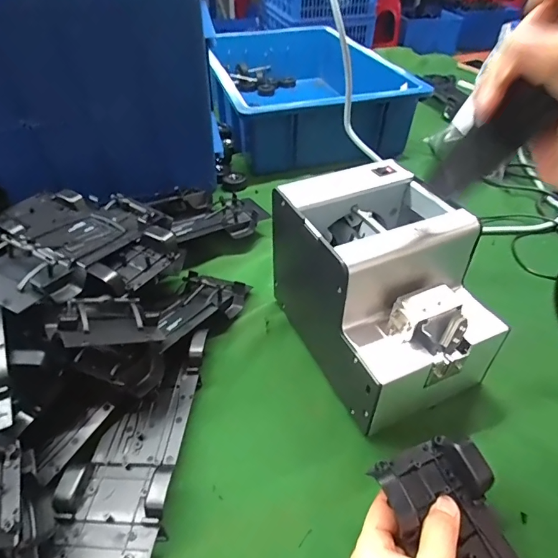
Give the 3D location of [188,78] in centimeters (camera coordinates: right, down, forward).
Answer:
(-10.5, -23.1, 48.2)

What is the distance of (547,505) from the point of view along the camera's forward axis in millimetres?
303

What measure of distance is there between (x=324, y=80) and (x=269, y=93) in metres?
0.146

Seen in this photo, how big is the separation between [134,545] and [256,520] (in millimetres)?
84

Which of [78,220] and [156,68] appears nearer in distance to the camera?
[78,220]

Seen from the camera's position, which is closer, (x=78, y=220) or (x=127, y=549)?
(x=127, y=549)

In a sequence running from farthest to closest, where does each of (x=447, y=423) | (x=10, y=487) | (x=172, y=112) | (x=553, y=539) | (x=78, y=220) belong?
(x=172, y=112) > (x=78, y=220) > (x=447, y=423) > (x=553, y=539) > (x=10, y=487)

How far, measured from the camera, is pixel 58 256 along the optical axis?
352 millimetres

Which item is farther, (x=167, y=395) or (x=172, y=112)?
(x=172, y=112)

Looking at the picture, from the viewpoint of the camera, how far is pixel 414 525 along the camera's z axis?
0.251 metres

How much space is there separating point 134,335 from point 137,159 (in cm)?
30.8

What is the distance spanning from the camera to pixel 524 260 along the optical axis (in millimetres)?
512

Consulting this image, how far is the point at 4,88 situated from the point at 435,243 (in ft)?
1.499

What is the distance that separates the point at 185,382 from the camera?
14.50 inches

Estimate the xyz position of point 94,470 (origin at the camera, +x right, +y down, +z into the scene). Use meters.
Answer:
(-0.137, 0.143, 0.311)

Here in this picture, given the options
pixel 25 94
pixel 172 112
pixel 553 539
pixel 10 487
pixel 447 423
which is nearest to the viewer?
pixel 10 487

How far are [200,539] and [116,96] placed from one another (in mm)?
455

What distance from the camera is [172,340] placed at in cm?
35.9

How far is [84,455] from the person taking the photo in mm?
323

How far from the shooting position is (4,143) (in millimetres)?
477

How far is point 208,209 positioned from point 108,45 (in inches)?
8.21

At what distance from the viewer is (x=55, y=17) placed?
0.401 meters

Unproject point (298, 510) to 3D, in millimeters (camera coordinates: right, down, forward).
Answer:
(14, 171, 307)
